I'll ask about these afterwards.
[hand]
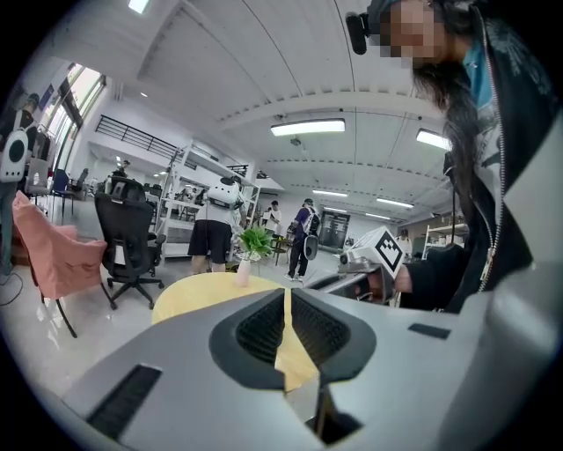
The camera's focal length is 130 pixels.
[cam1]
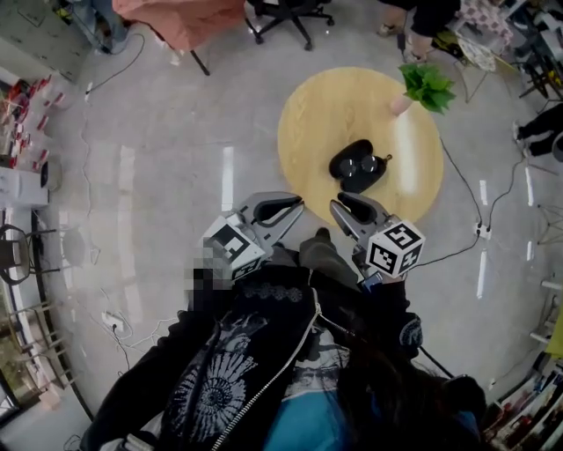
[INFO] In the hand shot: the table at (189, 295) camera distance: 0.39 m
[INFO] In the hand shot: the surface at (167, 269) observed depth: 1.53 m
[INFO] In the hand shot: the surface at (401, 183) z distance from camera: 2.90 m
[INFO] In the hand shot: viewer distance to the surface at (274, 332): 0.08 m
